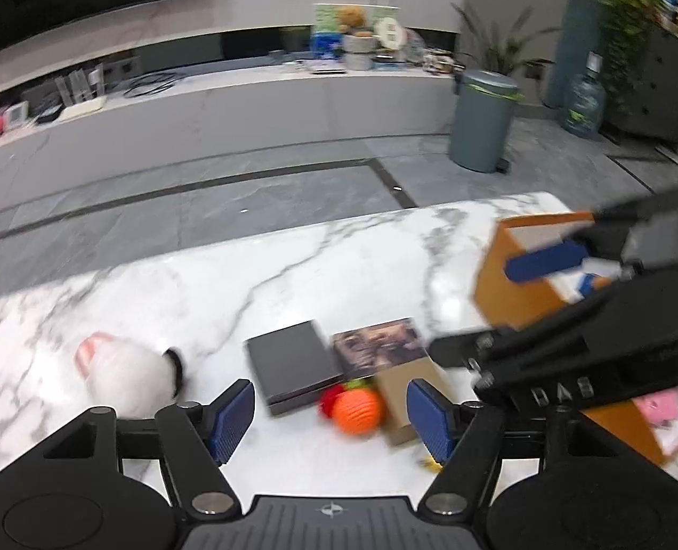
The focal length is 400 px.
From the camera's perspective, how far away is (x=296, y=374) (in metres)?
0.293

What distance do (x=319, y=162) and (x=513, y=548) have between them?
1.376 meters

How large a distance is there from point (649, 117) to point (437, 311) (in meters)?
2.023

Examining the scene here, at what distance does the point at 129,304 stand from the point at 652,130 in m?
2.295

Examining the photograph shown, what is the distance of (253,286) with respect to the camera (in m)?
0.398

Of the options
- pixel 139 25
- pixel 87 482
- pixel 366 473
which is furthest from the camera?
pixel 139 25

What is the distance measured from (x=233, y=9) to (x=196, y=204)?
758mm

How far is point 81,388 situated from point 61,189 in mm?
1349

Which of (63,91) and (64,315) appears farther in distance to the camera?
(63,91)

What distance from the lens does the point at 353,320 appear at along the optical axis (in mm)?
372

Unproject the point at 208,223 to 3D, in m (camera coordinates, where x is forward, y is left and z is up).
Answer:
(1.090, 0.367, 0.147)

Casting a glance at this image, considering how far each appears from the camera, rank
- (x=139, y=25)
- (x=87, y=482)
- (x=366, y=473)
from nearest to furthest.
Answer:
(x=87, y=482) < (x=366, y=473) < (x=139, y=25)

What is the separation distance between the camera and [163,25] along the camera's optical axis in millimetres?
1153

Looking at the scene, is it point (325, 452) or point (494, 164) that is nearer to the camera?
point (325, 452)

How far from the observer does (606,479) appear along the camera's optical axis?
0.184 feet

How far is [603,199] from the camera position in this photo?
1.291m

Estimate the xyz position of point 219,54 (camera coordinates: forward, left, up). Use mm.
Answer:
(1327, 454, 855)

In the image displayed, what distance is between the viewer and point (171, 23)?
1.161m

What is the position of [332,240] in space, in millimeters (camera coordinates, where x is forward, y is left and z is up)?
(455, 7, 39)

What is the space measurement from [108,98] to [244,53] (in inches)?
21.50

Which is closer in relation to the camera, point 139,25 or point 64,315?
point 64,315

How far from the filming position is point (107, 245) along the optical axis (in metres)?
1.031

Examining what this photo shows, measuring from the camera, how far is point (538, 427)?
8.8 cm
